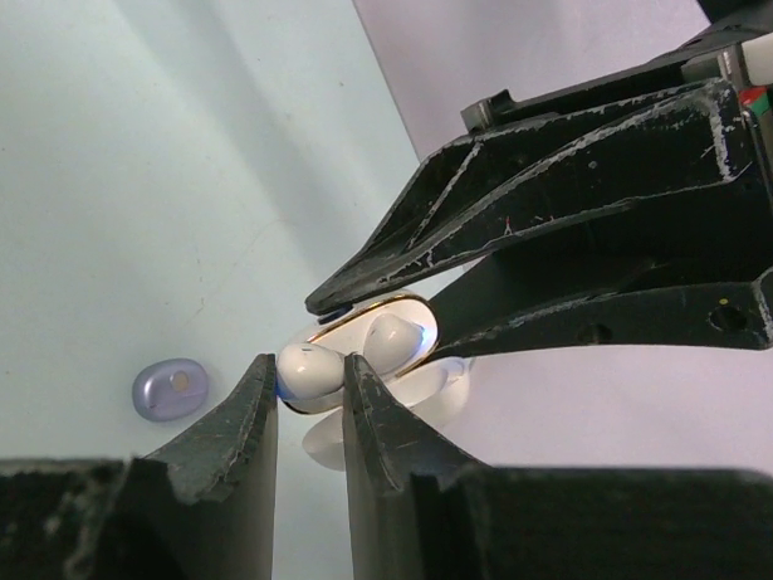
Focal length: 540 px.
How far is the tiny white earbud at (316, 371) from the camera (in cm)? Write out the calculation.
True span ~ 1.6 cm
Edges: (278, 371), (342, 371)
Span in the image = 342 - 278 = 64 px
Distance from the camera = focal length * true span / span in the image = 540 * 1.6 / 64 = 13.5 cm
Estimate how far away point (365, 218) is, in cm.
62.6
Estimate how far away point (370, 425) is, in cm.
9.4
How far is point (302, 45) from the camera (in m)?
0.55
